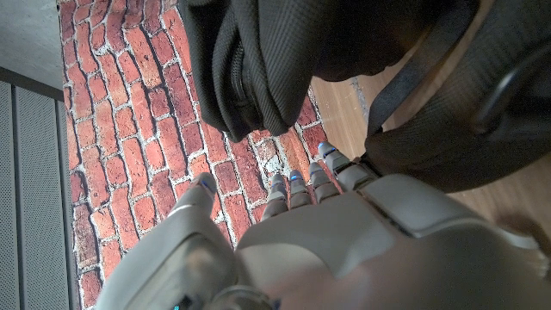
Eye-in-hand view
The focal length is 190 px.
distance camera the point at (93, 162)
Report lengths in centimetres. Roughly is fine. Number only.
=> 61
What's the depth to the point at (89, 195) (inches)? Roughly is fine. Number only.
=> 24
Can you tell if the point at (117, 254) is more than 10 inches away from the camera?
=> Yes
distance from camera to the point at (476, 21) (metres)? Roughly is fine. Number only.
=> 0.10
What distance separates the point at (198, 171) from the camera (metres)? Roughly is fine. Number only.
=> 0.57
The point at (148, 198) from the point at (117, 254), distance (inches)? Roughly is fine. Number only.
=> 7
